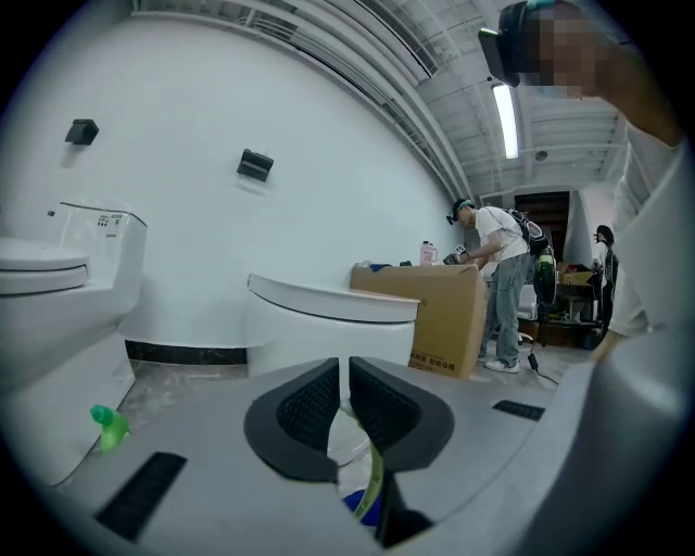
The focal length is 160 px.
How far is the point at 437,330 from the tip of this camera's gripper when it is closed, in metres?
0.755

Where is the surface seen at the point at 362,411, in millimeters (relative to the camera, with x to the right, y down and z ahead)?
(11, 83, 87)

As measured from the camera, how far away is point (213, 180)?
2.013 ft

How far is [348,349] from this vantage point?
24.1 centimetres

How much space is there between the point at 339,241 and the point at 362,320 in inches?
37.06

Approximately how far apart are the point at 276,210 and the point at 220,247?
0.356m

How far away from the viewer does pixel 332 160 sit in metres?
1.052

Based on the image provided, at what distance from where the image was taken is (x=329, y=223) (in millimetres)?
1067

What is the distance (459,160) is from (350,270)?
9.235 feet

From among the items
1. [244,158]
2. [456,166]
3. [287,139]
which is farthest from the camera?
[456,166]

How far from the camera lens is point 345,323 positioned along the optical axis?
0.801 ft

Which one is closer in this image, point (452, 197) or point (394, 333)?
point (394, 333)

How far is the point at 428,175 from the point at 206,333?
3.134 m

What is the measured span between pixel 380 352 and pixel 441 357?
2.039ft

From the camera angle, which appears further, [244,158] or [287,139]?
[287,139]

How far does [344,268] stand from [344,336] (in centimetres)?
94.1

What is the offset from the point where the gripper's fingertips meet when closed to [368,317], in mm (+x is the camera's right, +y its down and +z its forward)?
(29, 6, 136)

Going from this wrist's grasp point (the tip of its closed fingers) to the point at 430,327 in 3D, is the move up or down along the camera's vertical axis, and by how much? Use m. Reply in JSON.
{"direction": "down", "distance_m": 0.181}

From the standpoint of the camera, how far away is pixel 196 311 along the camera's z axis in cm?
60.8

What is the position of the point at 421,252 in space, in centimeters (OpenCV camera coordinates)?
(55.7, -19.3, 110.9)

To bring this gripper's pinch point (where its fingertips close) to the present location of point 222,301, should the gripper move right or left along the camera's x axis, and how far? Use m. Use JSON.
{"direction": "left", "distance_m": 0.602}

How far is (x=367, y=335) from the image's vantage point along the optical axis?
247 millimetres

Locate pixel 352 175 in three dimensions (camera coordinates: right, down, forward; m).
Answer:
(0.063, -0.828, 1.178)

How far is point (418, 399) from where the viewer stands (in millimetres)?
58

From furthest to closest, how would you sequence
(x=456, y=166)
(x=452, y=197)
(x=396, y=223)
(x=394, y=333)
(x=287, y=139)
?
(x=452, y=197), (x=456, y=166), (x=396, y=223), (x=287, y=139), (x=394, y=333)

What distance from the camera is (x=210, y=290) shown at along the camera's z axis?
2.137ft

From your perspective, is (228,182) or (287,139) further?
(287,139)
